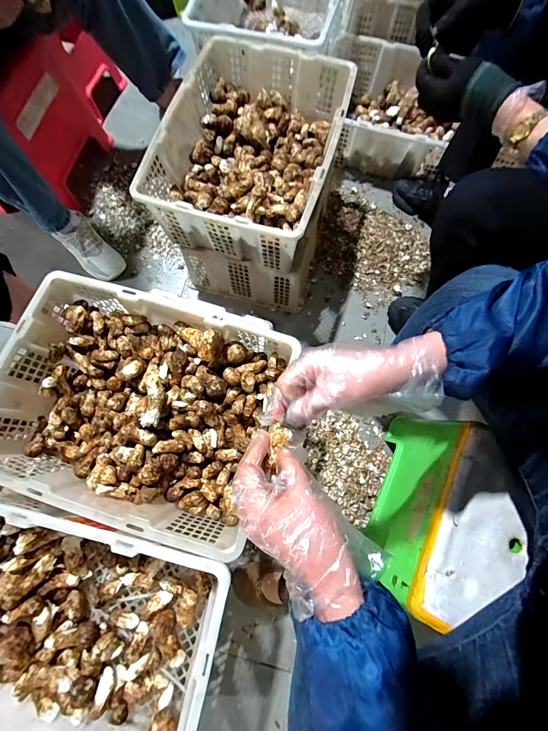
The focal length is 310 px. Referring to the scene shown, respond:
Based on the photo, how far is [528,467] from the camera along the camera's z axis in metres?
0.41

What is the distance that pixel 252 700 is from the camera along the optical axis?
0.66m

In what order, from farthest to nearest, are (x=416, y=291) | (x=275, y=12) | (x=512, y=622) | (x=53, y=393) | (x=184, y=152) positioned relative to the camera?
1. (x=275, y=12)
2. (x=416, y=291)
3. (x=184, y=152)
4. (x=53, y=393)
5. (x=512, y=622)

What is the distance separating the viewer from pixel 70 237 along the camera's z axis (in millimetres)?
874

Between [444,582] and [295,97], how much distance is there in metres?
1.15

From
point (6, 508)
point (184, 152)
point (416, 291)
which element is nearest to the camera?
point (6, 508)

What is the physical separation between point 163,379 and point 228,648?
0.64m

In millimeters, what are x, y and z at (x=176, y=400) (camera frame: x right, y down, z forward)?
(-172, 62, 544)

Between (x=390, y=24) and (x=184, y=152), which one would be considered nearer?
(x=184, y=152)

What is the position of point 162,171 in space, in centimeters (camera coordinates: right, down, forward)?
(-24.8, -43.1, 68.2)

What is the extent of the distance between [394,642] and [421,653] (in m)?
0.18

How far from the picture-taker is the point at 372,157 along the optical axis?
100.5cm

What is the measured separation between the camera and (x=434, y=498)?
1.727 ft

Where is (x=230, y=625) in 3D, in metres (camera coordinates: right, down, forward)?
(-0.101, 0.608, 0.716)

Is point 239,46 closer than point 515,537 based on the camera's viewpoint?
No

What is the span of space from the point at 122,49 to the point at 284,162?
1.864ft

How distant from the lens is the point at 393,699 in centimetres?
20.6

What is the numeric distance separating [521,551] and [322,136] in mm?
940

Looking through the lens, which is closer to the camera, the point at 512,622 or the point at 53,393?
the point at 512,622

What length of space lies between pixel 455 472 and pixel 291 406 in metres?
0.36

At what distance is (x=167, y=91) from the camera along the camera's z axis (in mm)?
941

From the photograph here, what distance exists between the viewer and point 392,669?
214mm

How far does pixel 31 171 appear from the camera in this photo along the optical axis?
2.281ft
